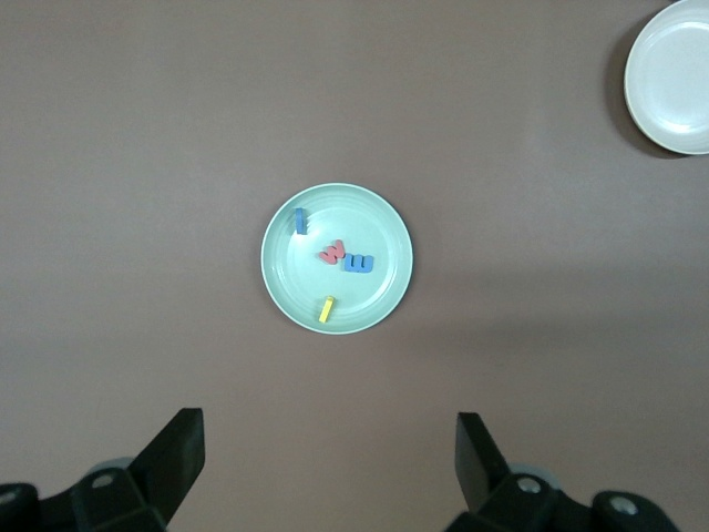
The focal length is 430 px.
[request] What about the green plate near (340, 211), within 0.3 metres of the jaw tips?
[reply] No.
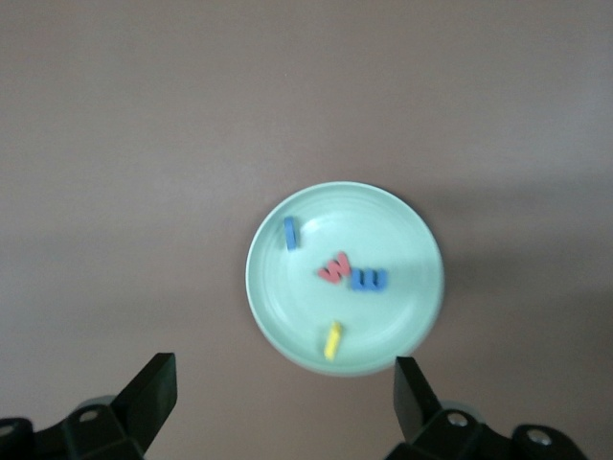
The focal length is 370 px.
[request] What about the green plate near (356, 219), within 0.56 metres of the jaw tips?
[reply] Yes.
